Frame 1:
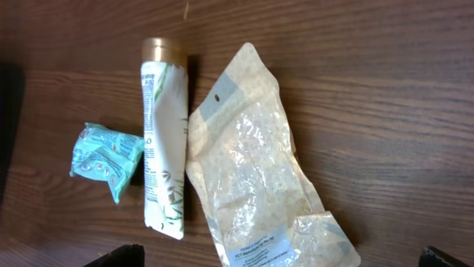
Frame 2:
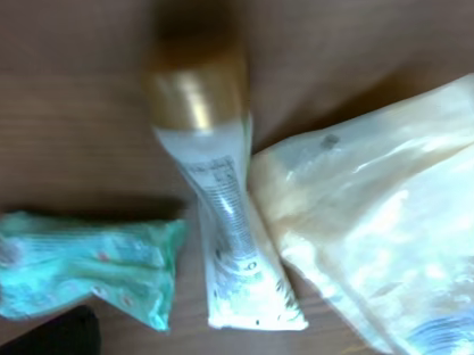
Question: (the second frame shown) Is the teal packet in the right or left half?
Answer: left

